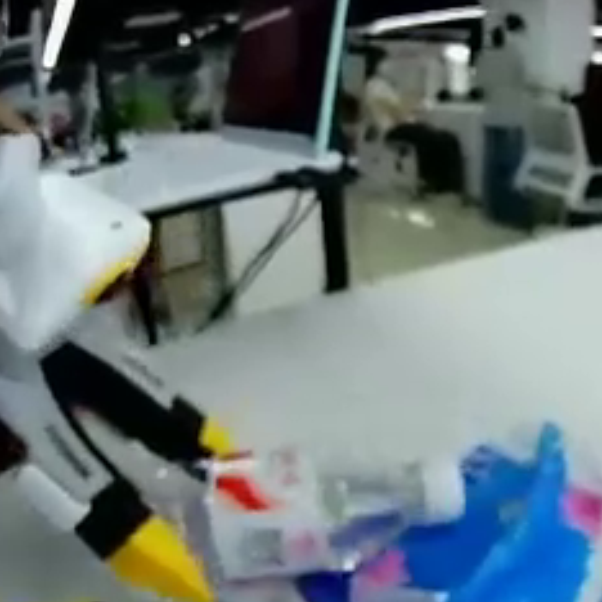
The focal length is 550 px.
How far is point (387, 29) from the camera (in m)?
4.63
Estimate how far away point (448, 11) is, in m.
4.55
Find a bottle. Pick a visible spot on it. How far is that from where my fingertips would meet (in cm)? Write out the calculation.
Where the fingertips would meet: at (391, 595), depth ≈ 12.8 cm
Bottle: at (284, 513), depth ≈ 22.8 cm
Ahead = object depth - fingertip depth = 22.8 - 12.8 = 10.0 cm
Right of the fingertips ≈ -3.8 cm
Down from the fingertips ≈ 0.5 cm
Distance = √(ahead² + right² + down²) = √(10.0² + (-3.8)² + 0.5²) = 10.7 cm
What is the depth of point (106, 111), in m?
1.16
